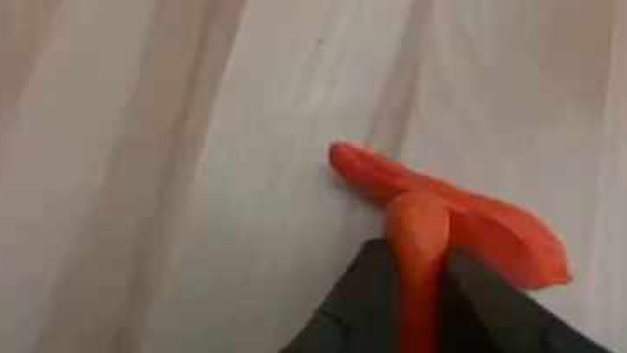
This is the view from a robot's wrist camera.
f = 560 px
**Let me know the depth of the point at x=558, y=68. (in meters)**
0.131

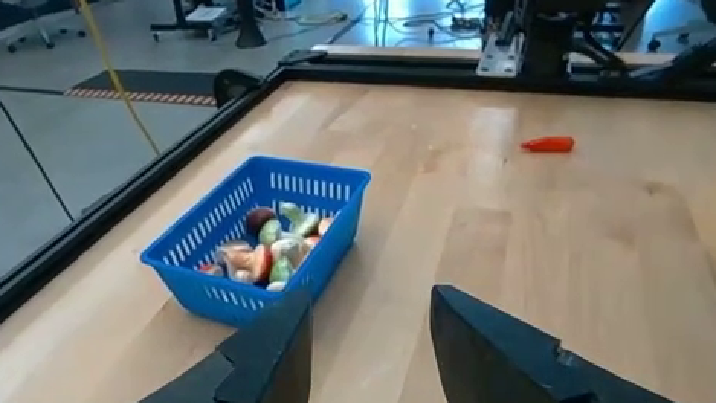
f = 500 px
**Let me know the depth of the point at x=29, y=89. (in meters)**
3.365

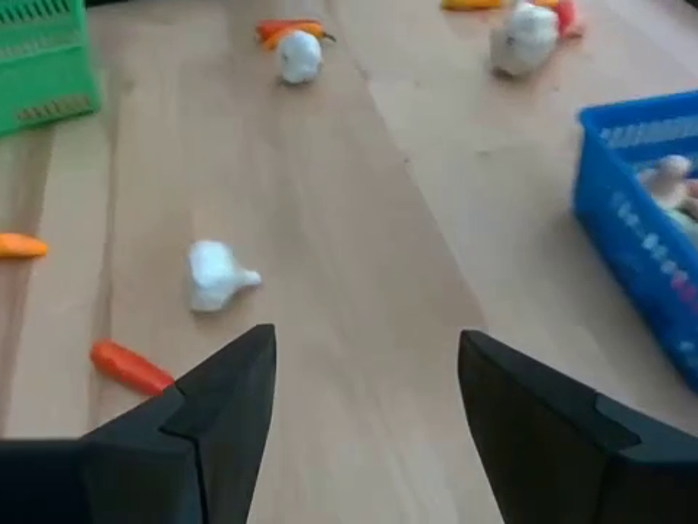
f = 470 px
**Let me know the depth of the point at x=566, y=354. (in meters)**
0.228

